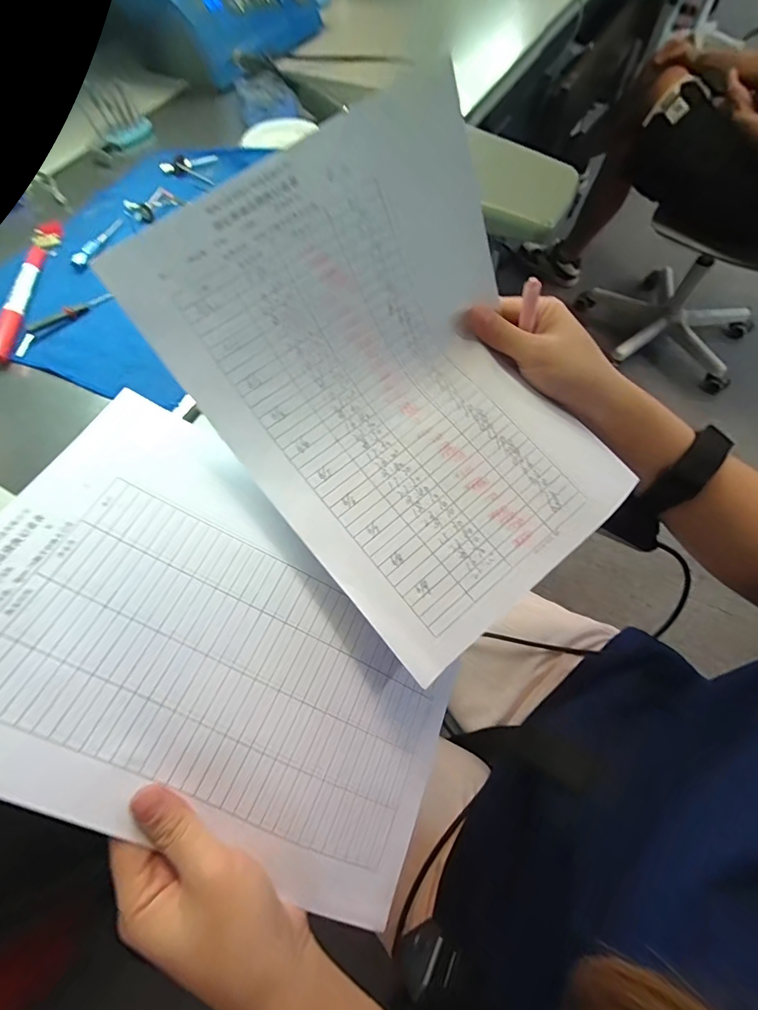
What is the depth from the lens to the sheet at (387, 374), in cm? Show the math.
Edge pixels: (262, 159), (567, 554)
Physical size parallel to the image plane: about 28.7 cm
Size in the image = sqrt((567 - 262)^2 + (554 - 159)^2) = 499 px
Focal length: about 430 px
Distance from the camera = focal length * physical size / size in the image = 430 * 28.7 / 499 = 24.7 cm
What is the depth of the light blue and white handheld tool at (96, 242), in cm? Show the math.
Edge pixels: (73, 265), (124, 219)
Physical size parallel to the image plane: about 6.3 cm
Size in the image = sqrt((124 - 73)^2 + (265 - 219)^2) = 69 px
Distance from the camera = focal length * physical size / size in the image = 430 * 6.3 / 69 = 39.3 cm
